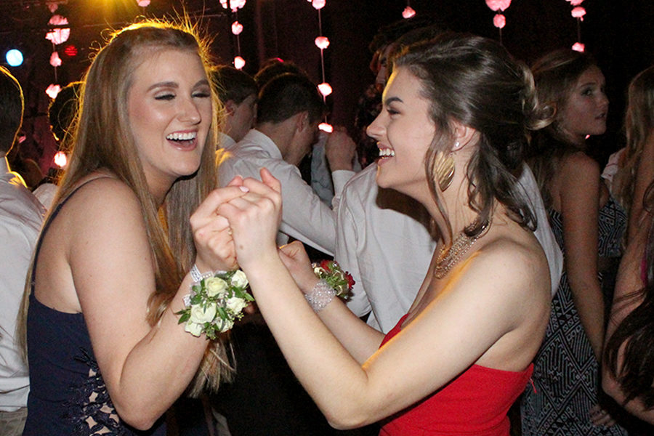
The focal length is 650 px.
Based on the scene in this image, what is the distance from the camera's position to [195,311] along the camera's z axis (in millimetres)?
1283

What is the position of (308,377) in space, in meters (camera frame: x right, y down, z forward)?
(-0.04, 0.30, 1.24)

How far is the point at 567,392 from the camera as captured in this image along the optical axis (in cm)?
268

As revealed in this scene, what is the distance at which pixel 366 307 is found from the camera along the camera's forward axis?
8.89 feet

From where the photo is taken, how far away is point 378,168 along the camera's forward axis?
1.73 meters

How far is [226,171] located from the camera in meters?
3.58

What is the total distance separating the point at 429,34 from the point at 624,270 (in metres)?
1.25

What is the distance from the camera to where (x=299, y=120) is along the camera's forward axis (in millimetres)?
3783

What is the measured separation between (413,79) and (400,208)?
78 cm

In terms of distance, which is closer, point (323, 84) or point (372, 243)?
point (372, 243)

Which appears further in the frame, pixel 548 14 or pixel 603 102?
pixel 548 14

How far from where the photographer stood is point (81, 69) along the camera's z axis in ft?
26.9

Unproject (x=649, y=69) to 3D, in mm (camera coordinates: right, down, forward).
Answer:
(1517, -699, 3070)

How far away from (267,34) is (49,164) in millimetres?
3442

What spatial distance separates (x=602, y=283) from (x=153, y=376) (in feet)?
7.55

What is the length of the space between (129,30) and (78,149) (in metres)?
0.36

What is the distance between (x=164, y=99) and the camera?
170 centimetres

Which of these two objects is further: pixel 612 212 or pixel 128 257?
pixel 612 212

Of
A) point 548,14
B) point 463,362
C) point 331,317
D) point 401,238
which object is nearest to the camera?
point 463,362

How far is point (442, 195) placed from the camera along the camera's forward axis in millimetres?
1695

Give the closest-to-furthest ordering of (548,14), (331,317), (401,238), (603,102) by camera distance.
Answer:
(331,317), (401,238), (603,102), (548,14)

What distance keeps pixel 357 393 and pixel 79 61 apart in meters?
7.92

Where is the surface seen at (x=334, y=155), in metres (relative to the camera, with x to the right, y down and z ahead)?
(0.04, -0.32, 3.28)
